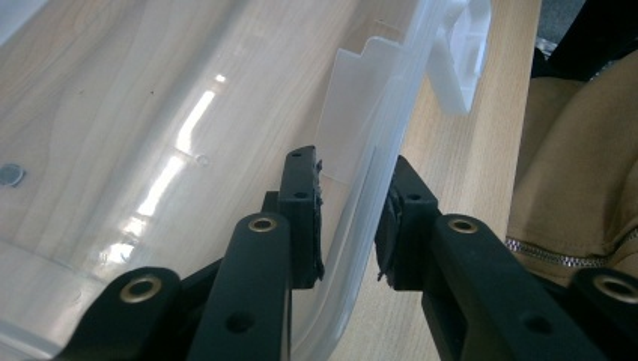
[request] The spot at column 48, row 103 — depth (cm)?
[reply] Roughly 17.6 cm.
[request] Need depth of the spot at column 382, row 250 from the camera. Measure in cm.
[reply] Approximately 9.2 cm.
[request] What is the true 3D distance from the spot at column 48, row 103 to the spot at column 382, row 250 (cm)?
[reply] 19.5 cm
[request] How far away does the spot at column 50, row 241 sit from the point where this was shot (cm)?
[reply] Around 15.2 cm.
[request] the spot at column 209, row 152 vs the spot at column 100, row 331, which is further away
[reply] The spot at column 209, row 152, by depth.
[request] Estimate the real-world distance between the spot at column 35, row 273 and the spot at column 209, row 152. Measure in cm.
[reply] About 9.5 cm apart.
[request] Say how far the spot at column 100, row 331 is from the spot at column 50, row 241. Measure in cm.
[reply] Somewhere around 13.8 cm.
